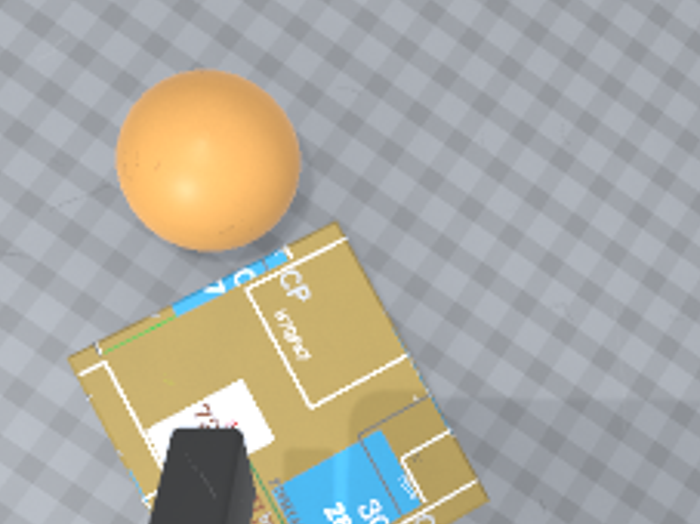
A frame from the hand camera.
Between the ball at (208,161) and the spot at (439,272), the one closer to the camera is the ball at (208,161).
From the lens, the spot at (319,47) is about 10.5 inches away.
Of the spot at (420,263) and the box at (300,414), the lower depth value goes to the box at (300,414).
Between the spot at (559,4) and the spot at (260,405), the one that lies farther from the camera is the spot at (559,4).
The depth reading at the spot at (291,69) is 10.5 inches.
